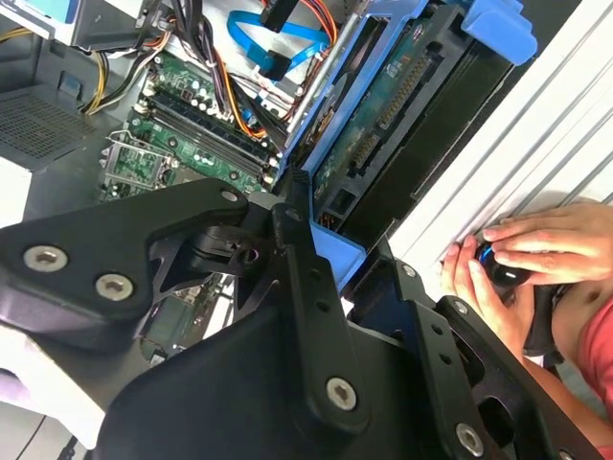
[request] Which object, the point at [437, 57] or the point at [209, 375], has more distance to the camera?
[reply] point at [437, 57]
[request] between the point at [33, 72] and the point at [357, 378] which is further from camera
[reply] point at [33, 72]
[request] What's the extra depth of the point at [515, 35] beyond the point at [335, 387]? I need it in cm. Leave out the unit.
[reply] 3.4
